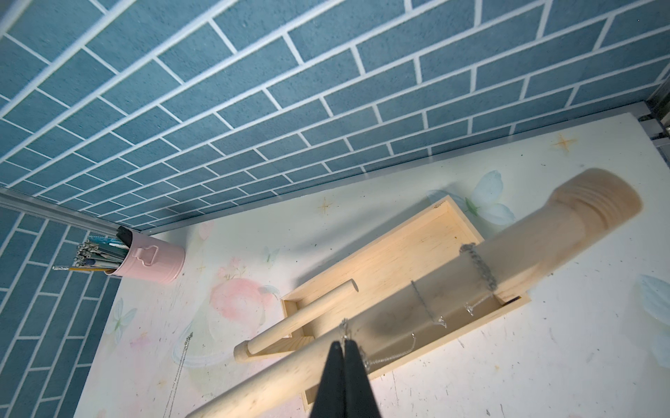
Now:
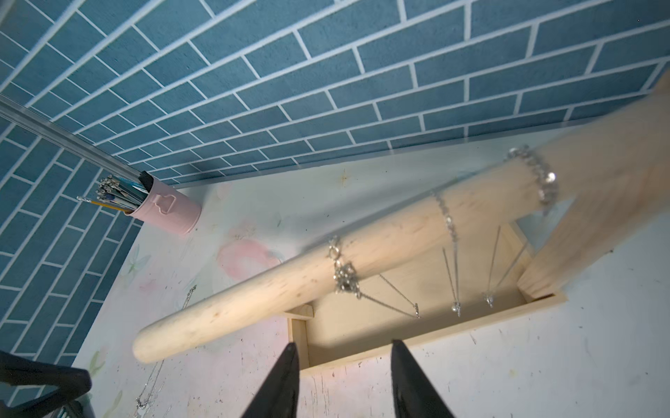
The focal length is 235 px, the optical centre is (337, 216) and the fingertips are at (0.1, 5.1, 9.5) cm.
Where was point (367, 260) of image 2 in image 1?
[373, 343]
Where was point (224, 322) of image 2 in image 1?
[261, 406]
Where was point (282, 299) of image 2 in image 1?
[308, 381]
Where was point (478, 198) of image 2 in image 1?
[446, 291]
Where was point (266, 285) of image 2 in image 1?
[293, 372]
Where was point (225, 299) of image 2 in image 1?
[259, 387]
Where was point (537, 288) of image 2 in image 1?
[506, 295]
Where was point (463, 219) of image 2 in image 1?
[438, 306]
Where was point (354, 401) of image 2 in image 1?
out of view
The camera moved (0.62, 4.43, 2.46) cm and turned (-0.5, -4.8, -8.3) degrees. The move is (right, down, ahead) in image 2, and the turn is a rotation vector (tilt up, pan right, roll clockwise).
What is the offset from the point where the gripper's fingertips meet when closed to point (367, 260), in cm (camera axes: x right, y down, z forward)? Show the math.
Match in image 1: (373, 343)
Lens distortion: small, but non-square pixels can throw off triangulation
Depth by eye ≈ 8.9 cm
Right of the camera ≈ 1.1 cm
Down from the camera ≈ 1.5 cm
From the fingertips = (right, down, depth) - fingertips = (1.1, 1.5, 8.9) - (0.1, 5.1, 9.5) = (1.0, -3.6, -0.6) cm
Between the fingers? no
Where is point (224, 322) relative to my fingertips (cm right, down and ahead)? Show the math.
Match in image 1: (261, 406)
Lens distortion: small, but non-square pixels can throw off triangulation
Depth by eye ≈ 10.7 cm
Right of the camera ≈ -5.2 cm
Down from the camera ≈ 4.5 cm
From the fingertips = (right, down, depth) - fingertips = (-5.2, 4.5, 10.7) - (0.1, 5.1, 9.5) = (-5.3, -0.6, 1.2) cm
Between the fingers? no
